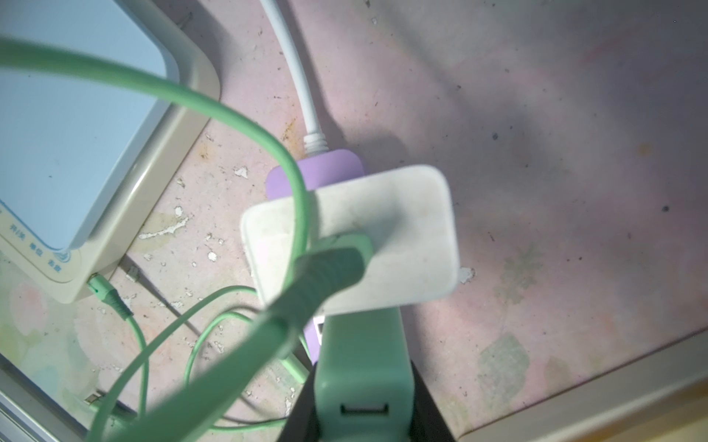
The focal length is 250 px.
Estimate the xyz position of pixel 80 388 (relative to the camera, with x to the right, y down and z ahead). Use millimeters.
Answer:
(-224, 120, 201)

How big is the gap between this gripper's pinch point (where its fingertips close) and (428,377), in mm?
92

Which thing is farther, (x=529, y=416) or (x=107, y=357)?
(x=107, y=357)

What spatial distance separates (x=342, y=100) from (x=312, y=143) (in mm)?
31

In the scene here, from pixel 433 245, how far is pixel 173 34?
159mm

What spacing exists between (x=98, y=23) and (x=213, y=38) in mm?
48

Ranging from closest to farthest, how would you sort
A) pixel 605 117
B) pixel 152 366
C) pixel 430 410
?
pixel 430 410
pixel 605 117
pixel 152 366

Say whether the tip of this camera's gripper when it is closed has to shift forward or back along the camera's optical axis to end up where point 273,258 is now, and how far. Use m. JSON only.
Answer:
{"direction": "back", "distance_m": 0.024}

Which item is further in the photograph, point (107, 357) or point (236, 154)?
point (107, 357)

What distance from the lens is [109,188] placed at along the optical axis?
130mm

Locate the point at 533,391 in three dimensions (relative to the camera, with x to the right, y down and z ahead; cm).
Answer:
(11.1, 9.6, 15.7)

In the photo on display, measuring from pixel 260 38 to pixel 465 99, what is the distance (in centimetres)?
11.8

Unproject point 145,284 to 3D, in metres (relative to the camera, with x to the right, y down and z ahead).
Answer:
(-0.150, 0.037, 0.176)

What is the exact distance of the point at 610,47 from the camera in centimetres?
12.3

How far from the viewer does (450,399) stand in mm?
164

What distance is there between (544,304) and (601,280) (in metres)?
0.032

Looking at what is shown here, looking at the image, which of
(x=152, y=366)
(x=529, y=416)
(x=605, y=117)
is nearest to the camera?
(x=605, y=117)

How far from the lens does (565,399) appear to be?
0.504ft

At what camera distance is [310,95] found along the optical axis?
0.138 m

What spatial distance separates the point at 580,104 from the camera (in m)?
0.128

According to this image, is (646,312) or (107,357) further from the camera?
(107,357)

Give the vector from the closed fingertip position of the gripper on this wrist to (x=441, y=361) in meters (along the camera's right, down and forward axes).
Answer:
(0.054, 0.029, 0.065)

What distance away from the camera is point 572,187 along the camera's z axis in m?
0.135

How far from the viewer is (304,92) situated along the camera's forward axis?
0.134m

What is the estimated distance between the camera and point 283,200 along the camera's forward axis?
2.72 inches

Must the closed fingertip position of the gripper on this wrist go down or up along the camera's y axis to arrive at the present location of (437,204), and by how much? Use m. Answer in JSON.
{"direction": "up", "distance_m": 0.057}

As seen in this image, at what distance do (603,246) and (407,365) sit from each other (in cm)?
14.5
